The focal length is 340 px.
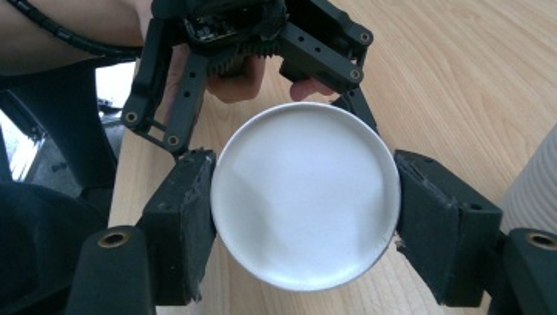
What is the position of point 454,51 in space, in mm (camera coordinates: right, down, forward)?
(184, -111, 351)

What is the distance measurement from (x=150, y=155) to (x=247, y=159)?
0.235m

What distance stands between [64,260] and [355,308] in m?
0.244

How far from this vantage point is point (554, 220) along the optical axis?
161 mm

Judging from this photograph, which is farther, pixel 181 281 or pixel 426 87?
pixel 426 87

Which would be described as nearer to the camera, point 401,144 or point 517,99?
point 401,144

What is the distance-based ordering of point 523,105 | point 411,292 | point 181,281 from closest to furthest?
1. point 181,281
2. point 411,292
3. point 523,105

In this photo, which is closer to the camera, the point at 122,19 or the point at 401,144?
the point at 122,19

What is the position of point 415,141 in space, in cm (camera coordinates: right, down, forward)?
(11.3, -1.3, 27.8)

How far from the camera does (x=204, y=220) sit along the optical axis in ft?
0.280

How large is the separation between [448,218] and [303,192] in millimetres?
36

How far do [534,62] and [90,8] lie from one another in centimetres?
39.8

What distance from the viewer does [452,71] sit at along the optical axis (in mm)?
330

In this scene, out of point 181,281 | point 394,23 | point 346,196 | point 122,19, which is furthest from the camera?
point 394,23

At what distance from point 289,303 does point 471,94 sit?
245 millimetres

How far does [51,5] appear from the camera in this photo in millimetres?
247

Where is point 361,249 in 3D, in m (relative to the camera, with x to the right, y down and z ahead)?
(0.022, 0.025, 0.091)

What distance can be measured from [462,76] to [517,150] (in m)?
0.097

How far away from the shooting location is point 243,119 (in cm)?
31.7

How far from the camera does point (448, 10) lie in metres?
0.407

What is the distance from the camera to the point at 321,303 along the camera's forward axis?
7.97 inches

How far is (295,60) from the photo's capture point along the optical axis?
0.583 feet

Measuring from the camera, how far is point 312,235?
0.301 feet
